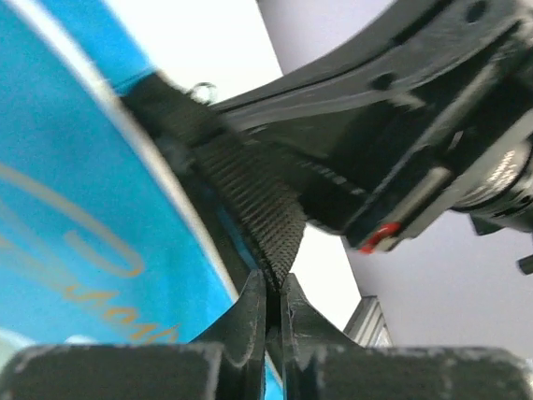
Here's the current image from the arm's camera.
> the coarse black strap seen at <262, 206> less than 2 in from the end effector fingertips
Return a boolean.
True
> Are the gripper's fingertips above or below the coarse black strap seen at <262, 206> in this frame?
Below
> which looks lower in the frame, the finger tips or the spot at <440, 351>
The spot at <440, 351>
